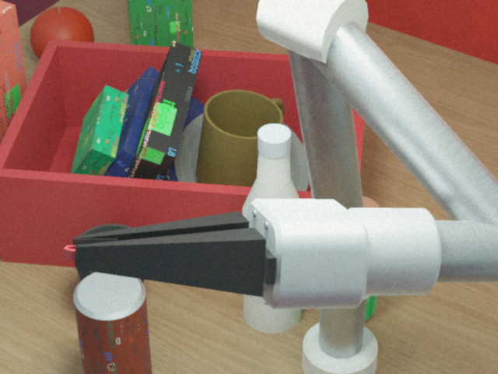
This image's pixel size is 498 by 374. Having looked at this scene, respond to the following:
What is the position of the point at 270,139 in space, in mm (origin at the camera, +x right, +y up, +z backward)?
(19, 44, -1092)

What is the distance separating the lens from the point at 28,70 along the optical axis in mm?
1594

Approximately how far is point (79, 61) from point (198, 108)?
153 millimetres

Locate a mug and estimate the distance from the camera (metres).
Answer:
(230, 150), 1.251 metres

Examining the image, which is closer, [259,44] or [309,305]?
[309,305]

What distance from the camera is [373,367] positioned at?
1160 mm

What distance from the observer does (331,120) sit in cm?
92.9

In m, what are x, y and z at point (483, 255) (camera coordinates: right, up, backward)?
(0.159, -0.047, -0.816)

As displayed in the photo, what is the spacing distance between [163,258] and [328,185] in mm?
259

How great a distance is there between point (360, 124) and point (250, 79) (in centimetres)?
17.8

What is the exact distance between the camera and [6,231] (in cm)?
127.6

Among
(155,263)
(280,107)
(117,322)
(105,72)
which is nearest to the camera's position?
(155,263)

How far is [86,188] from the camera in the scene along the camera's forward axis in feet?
4.02

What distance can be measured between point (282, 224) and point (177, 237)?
6.9cm

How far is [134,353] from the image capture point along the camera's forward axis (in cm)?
111.1

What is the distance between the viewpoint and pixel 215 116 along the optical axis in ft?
4.29

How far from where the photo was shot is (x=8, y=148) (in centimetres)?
126.5

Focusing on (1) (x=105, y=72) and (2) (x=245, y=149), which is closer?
(2) (x=245, y=149)
